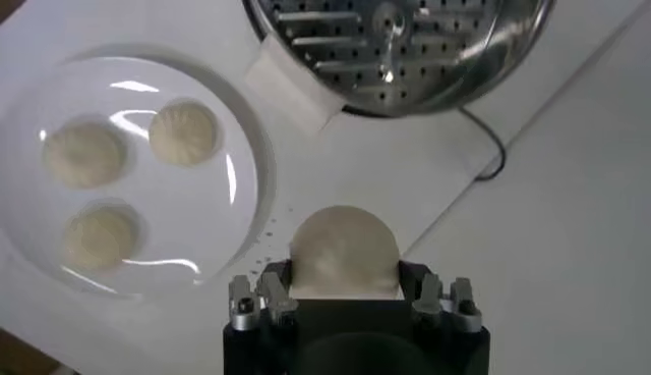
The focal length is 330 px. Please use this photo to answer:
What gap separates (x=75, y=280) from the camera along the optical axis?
1.554 feet

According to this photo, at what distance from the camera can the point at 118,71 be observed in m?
0.420

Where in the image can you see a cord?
(504,154)

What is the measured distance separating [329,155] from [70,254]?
0.391 m

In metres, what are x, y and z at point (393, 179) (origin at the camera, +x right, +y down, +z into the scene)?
(0.105, -0.015, 0.547)

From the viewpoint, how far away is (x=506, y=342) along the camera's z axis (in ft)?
2.211

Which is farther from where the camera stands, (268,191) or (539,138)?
(539,138)

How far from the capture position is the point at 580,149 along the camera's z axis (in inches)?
24.30

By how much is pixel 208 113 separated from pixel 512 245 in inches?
22.78

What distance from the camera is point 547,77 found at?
22.71 inches

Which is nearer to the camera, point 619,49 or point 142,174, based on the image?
point 142,174

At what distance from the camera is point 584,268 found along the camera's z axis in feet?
2.218

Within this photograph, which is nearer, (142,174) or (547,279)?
(142,174)

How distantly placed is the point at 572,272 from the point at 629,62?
40.8 centimetres

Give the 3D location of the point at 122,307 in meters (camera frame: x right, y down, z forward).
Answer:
(-0.311, 0.178, 0.497)

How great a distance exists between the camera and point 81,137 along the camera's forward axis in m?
0.436

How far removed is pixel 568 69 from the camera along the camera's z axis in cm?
58.2

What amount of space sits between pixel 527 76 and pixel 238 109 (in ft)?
1.594
